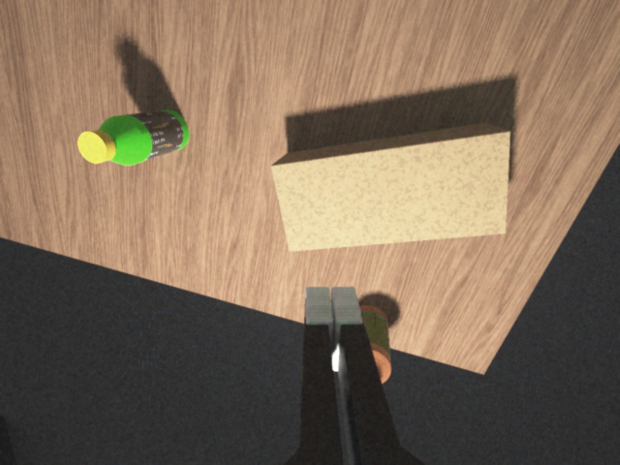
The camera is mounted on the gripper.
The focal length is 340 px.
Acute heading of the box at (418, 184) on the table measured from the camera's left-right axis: 10°
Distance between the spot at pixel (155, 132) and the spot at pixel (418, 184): 12 inches
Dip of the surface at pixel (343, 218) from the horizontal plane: 0°
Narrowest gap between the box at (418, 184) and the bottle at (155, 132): 5 inches
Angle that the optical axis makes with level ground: 65°
